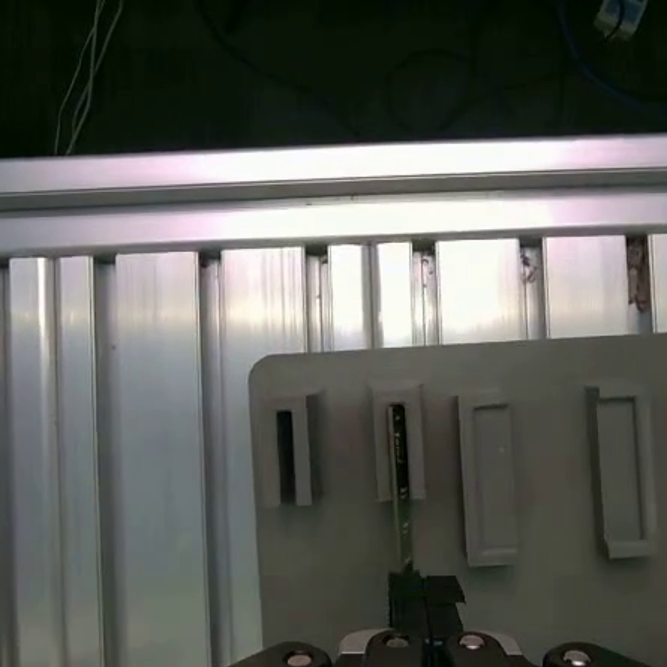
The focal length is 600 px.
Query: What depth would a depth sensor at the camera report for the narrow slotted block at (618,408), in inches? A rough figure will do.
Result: 8 in
